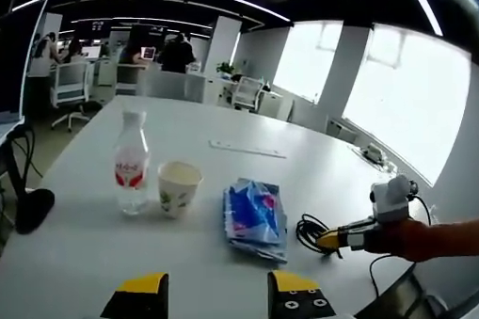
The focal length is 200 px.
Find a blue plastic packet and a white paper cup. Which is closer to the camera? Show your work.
Blue plastic packet: at (253, 215), depth ≈ 32.9 cm
White paper cup: at (179, 187), depth ≈ 29.3 cm
Depths: 29.3 < 32.9
Closer: white paper cup
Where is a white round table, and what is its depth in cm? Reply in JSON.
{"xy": [82, 264], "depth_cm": 21.5}
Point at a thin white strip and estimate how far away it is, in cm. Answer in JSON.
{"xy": [247, 148], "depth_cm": 68.0}
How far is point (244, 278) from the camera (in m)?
0.273
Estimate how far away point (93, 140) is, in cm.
48.5
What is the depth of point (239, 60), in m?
5.359
